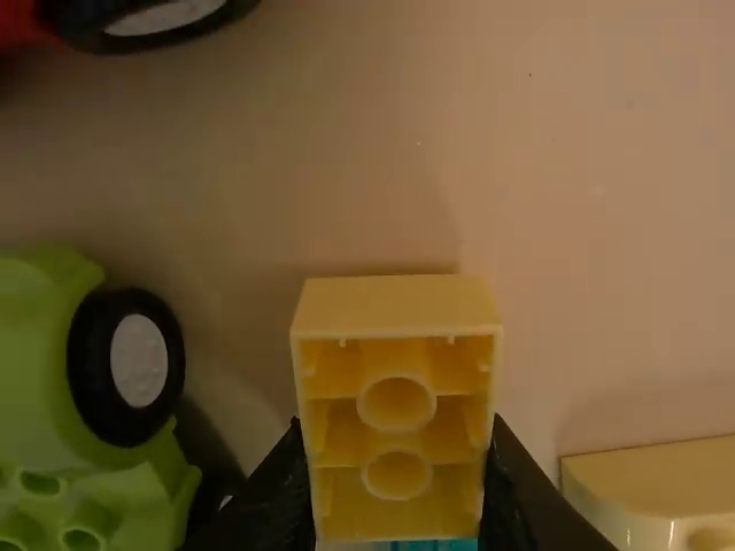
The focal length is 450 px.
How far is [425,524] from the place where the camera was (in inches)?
3.33

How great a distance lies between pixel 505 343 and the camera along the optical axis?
3.87 inches

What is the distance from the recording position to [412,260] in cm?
9.0

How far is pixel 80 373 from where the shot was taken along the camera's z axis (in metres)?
0.072

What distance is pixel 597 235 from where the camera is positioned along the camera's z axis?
0.087m

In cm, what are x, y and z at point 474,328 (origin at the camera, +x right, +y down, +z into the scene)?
(1.5, 0.8, 7.1)

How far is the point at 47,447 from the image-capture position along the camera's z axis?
70 mm

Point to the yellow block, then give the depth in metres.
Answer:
(396, 303), 0.077 metres

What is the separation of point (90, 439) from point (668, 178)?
111 millimetres

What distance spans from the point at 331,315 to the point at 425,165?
32mm

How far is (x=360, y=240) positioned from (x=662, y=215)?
58mm

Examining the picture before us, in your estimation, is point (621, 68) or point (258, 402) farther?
point (258, 402)

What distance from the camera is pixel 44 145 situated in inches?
3.23

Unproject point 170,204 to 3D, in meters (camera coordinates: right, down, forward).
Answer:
(-0.040, -0.015, 0.086)

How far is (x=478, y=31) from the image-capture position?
7.3 cm

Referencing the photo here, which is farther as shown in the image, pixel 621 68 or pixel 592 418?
pixel 592 418

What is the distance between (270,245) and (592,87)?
65 millimetres
